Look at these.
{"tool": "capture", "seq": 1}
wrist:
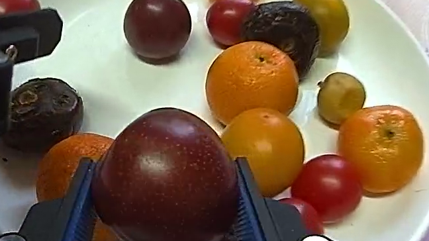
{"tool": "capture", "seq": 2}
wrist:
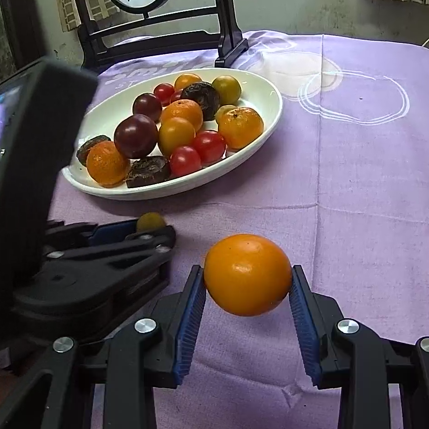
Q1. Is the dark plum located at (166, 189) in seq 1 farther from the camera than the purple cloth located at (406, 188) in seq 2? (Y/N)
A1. N

